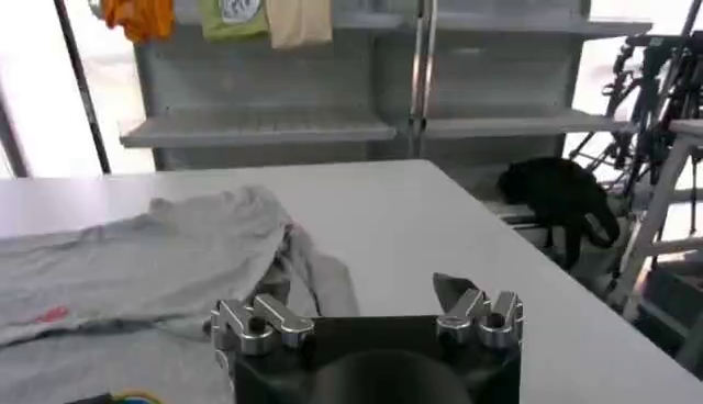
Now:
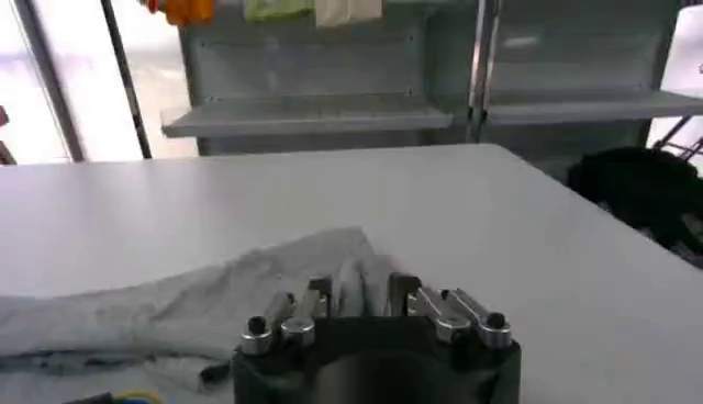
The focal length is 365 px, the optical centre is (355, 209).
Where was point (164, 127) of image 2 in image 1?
[121, 137]
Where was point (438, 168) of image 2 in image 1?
[377, 180]
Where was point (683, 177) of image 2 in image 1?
[586, 181]
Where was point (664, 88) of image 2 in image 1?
[574, 106]
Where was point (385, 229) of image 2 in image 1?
[332, 230]
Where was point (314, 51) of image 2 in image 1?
[269, 66]
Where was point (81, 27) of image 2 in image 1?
[23, 33]
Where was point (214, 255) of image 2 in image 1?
[197, 253]
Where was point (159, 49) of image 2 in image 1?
[111, 59]
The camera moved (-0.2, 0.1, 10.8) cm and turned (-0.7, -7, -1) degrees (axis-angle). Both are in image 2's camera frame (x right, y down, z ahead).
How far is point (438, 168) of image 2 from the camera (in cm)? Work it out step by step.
In image 1: (377, 180)
Lens distortion: small
Without the rotation = (377, 180) rotated by (0.7, 7, 1) degrees = (423, 176)
Parallax in x = 423 - 438 = -15 px
Pixels from centre = 423 - 355 = 68 px
Depth = (focal length · move right - pixels from centre · move ahead) / parallax = (365 · (-0.2) - 68 · 10.8) / (-15) = (-73 - 734.4) / (-15) = -807.4 / (-15) = 53.8 cm
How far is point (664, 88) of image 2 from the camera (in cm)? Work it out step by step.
In image 1: (574, 106)
Lens distortion: small
Without the rotation = (574, 106) rotated by (0.7, 7, 1) degrees = (643, 96)
Parallax in x = 643 - 664 = -21 px
Pixels from centre = 643 - 355 = 288 px
Depth = (focal length · move right - pixels from centre · move ahead) / parallax = (365 · (-0.2) - 288 · 10.8) / (-21) = (-73 - 3110.4) / (-21) = -3183.4 / (-21) = 151.6 cm
